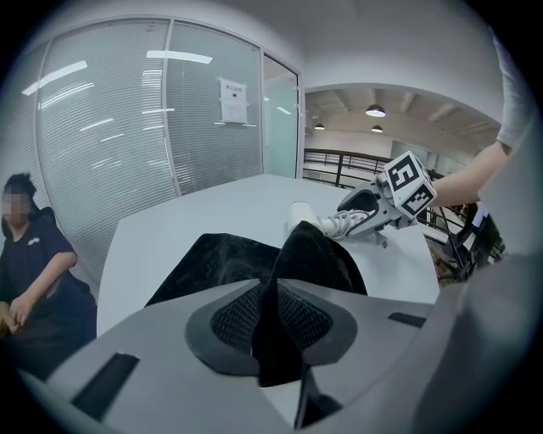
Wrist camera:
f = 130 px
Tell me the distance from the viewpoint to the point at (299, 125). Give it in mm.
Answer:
1894
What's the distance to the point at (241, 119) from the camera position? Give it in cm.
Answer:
115.0
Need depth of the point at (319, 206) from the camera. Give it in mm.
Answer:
448
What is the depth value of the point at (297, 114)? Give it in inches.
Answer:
71.6
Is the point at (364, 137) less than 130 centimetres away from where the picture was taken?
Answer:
no
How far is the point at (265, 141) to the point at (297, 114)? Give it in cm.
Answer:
101.3
